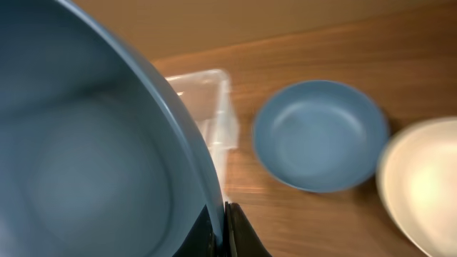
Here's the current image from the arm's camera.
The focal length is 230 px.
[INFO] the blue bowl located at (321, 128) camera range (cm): 42.3
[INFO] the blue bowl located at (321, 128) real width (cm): 20.4
